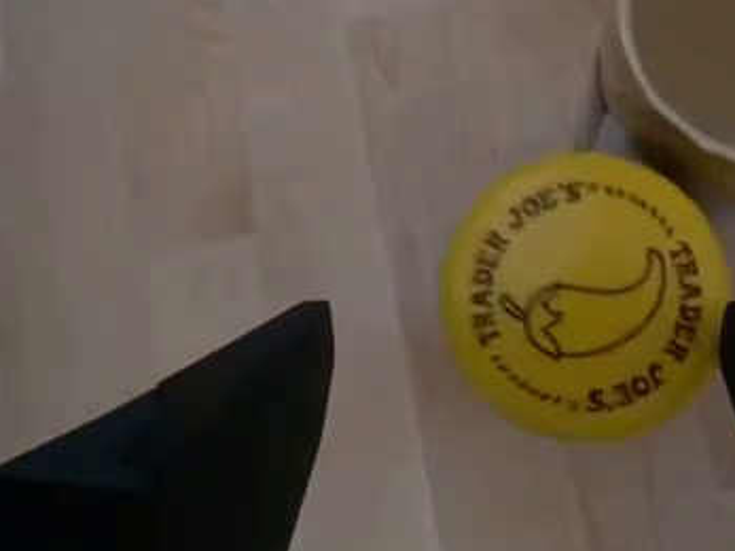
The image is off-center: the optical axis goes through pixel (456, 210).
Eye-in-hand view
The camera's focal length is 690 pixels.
**Compute the position of the yellow-lidded jar relative to the camera in mm. Axis convention: x right, y down, z forward.**
(20, 13, 113)

